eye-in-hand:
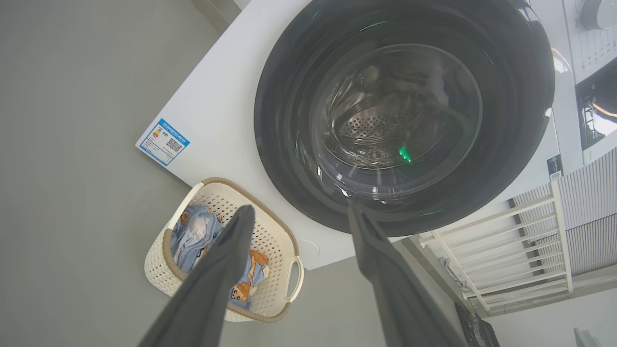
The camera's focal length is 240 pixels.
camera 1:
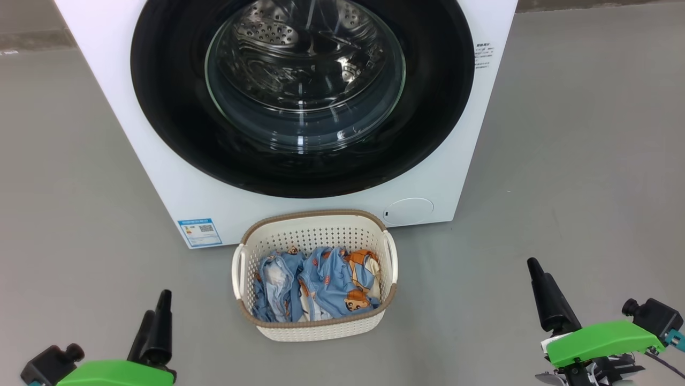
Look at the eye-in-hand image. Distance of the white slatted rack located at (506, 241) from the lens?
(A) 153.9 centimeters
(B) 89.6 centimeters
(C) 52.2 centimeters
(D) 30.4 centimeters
(A)

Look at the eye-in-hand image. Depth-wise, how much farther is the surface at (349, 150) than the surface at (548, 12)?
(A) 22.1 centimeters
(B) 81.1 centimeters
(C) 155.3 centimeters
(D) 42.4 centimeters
(A)

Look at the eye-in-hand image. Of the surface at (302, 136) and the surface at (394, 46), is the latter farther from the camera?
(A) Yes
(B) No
(B)

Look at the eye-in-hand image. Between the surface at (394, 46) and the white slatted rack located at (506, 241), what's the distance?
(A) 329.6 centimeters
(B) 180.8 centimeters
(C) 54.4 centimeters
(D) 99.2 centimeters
(B)

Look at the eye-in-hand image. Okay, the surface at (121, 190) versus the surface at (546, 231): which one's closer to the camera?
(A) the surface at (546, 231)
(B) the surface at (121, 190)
(B)

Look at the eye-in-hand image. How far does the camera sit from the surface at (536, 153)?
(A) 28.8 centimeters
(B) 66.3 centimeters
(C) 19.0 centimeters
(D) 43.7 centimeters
(D)

